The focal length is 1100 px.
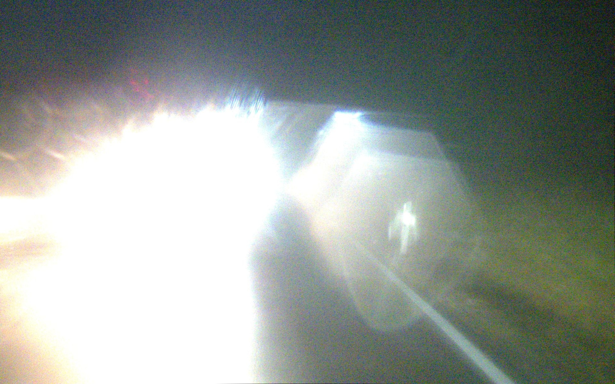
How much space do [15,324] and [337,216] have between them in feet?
90.0

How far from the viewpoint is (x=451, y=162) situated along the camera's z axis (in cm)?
3756

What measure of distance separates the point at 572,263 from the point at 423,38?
29118 mm

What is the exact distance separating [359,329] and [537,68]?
18.6 m

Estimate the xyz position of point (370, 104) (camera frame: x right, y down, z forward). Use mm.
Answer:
(3806, -4845, 64257)

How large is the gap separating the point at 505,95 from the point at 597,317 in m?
21.1

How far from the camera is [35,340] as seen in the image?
971 cm

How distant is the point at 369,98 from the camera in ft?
191

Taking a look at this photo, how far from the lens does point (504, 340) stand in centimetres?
1010

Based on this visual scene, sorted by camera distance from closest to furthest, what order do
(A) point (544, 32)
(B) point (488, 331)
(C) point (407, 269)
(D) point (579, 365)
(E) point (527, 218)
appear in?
(D) point (579, 365) → (B) point (488, 331) → (C) point (407, 269) → (E) point (527, 218) → (A) point (544, 32)

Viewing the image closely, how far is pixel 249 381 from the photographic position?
801 centimetres

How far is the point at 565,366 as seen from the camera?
9.00 m

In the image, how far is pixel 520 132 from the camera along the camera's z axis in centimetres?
3090

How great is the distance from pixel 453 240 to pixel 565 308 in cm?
1029

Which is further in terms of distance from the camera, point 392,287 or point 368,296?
point 392,287

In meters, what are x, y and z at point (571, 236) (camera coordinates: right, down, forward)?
(4.03, 0.73, 16.65)

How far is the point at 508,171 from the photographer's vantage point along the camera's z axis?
88.8 feet

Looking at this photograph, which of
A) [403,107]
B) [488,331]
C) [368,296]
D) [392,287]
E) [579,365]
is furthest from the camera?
[403,107]

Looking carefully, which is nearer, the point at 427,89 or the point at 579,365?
the point at 579,365

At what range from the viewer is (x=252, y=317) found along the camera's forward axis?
1167 cm

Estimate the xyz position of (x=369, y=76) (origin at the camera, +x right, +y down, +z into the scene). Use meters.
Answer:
(3.23, -5.62, 55.48)

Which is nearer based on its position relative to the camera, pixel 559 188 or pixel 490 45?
pixel 559 188

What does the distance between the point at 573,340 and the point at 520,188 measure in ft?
48.1
